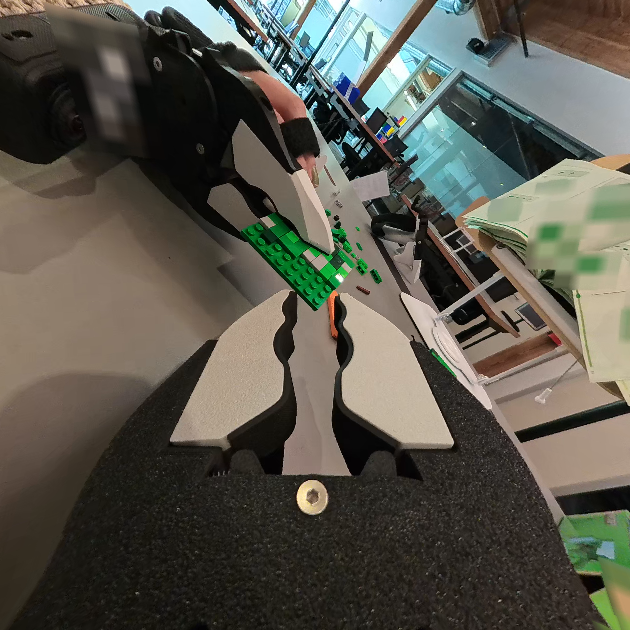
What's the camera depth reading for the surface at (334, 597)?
3.9 cm

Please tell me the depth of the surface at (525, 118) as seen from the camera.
375.5 cm

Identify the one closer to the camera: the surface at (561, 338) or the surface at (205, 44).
The surface at (205, 44)

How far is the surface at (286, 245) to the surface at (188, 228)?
8.9 cm

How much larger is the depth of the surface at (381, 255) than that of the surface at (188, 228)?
35.9 cm

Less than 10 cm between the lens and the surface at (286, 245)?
No

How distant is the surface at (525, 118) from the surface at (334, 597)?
554.5 cm

